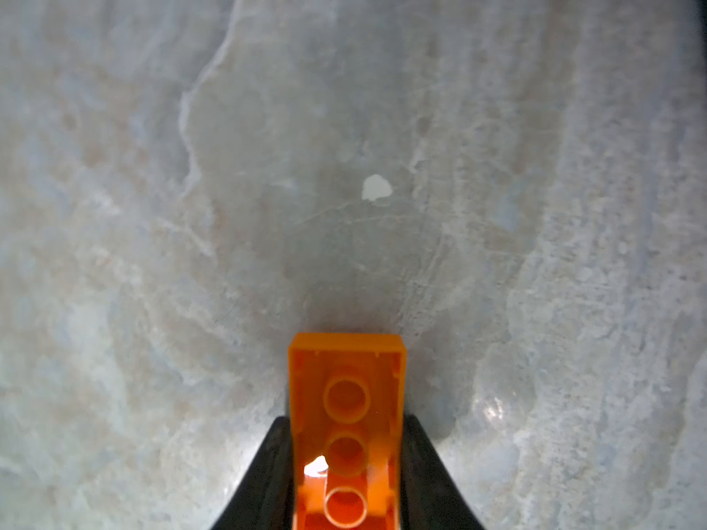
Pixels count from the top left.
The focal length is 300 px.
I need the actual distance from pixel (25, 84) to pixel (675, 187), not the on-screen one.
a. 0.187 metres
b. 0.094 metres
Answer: a. 0.187 metres
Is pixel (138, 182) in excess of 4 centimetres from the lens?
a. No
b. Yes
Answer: b. Yes
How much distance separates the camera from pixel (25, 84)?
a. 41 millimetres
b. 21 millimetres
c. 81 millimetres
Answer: c. 81 millimetres
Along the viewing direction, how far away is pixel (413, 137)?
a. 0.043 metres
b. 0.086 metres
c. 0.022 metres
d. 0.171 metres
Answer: b. 0.086 metres
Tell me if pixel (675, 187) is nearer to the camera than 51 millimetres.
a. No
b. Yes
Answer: a. No
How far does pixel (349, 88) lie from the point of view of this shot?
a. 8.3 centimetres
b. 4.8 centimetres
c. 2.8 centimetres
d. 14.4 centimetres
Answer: a. 8.3 centimetres
